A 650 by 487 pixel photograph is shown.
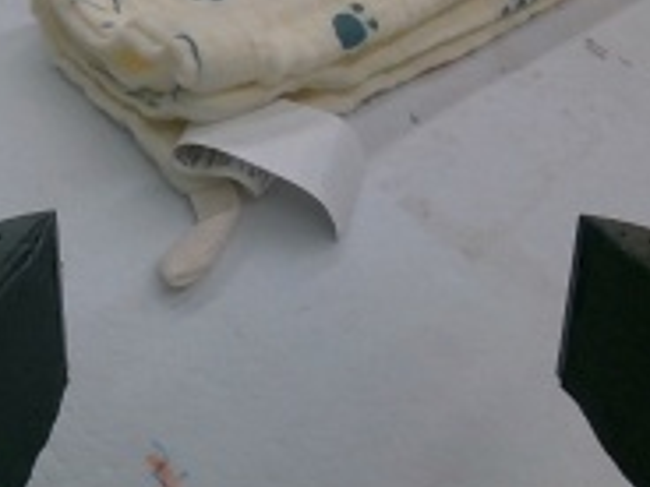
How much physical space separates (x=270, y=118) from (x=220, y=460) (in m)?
0.08

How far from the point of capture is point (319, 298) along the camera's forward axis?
176mm

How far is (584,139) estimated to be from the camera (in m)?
0.23

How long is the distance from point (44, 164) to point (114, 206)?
0.87 inches

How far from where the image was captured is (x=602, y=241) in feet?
0.32

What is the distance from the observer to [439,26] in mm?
225

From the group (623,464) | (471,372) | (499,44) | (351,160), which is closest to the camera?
(623,464)

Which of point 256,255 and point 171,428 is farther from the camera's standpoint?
point 256,255

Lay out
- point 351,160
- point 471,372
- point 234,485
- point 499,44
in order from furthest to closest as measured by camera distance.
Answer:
point 499,44 > point 351,160 > point 471,372 > point 234,485

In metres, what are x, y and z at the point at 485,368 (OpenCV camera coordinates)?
(0.034, 0.027, 0.173)

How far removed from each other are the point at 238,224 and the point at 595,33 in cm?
14.6

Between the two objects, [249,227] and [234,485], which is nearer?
[234,485]

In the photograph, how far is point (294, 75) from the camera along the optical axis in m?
0.19

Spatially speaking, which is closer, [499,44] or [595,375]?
[595,375]

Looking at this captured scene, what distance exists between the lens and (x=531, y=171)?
21.3 centimetres

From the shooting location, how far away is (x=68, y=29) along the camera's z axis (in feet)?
0.62

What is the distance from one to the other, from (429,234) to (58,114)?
0.328ft

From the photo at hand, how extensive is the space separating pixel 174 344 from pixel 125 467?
28 millimetres

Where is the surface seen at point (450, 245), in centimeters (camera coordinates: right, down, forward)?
(3.0, 0.0, 19.2)

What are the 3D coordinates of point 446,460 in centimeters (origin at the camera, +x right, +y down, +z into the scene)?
(2.4, 4.4, 15.8)

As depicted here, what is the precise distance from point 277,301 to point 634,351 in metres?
0.09

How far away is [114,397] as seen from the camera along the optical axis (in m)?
0.15

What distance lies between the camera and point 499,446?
162mm
